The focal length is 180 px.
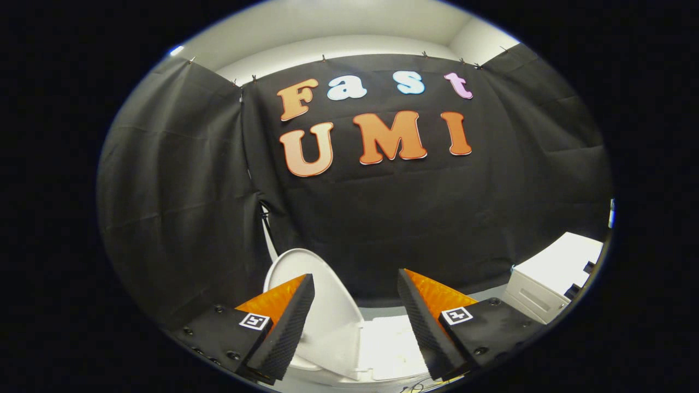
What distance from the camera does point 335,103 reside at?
3.123 ft

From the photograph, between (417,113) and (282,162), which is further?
(282,162)

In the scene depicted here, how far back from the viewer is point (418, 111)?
913 mm

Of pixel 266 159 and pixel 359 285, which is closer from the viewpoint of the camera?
pixel 266 159

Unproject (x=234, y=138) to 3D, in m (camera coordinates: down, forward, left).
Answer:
(-0.488, 0.902, 0.777)

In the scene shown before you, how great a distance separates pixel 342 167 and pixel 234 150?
715 millimetres

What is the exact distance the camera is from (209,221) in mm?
657

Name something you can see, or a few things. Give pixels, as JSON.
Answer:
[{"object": "white cabinet", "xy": [551, 279]}, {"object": "white toilet lid", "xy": [320, 295]}]

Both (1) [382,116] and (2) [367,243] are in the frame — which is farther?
(2) [367,243]

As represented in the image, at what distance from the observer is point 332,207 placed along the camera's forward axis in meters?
1.074

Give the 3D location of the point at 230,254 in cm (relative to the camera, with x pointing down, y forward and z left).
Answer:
(30.5, 74.6, 65.0)

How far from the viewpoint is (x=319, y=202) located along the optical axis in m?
1.081

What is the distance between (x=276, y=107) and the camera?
984mm

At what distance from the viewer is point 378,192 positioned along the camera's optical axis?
1020 millimetres

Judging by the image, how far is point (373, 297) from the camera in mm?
1238

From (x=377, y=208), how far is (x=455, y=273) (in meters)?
0.846

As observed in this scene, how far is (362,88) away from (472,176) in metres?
0.953

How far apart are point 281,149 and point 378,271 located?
1148 mm
